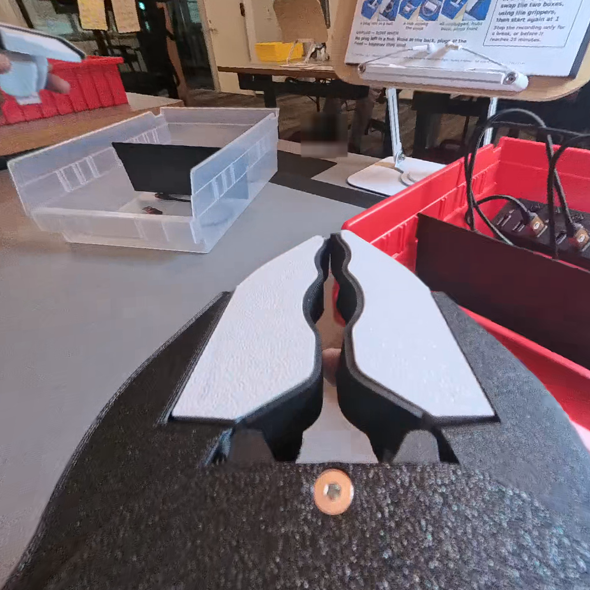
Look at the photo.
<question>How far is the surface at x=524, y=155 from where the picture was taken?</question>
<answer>Its depth is about 32.5 cm.</answer>
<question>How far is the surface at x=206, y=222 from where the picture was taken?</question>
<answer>Its depth is about 37.1 cm.</answer>
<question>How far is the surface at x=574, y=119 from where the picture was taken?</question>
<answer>Its depth is about 109.0 cm.</answer>
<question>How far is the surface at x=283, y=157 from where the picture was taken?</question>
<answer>Its depth is about 63.2 cm.</answer>
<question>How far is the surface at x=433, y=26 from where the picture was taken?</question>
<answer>Its depth is about 35.2 cm.</answer>
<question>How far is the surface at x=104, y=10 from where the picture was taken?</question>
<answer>Its depth is about 232.5 cm.</answer>
